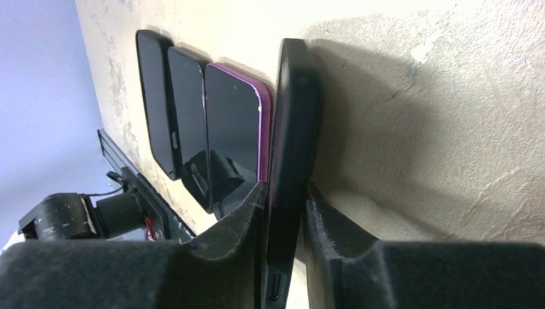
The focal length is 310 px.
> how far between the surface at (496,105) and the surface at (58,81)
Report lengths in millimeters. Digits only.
733
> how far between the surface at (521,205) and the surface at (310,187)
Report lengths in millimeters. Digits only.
74
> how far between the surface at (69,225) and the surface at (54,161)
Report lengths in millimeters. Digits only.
323
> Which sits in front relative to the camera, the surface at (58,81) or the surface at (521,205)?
surface at (521,205)
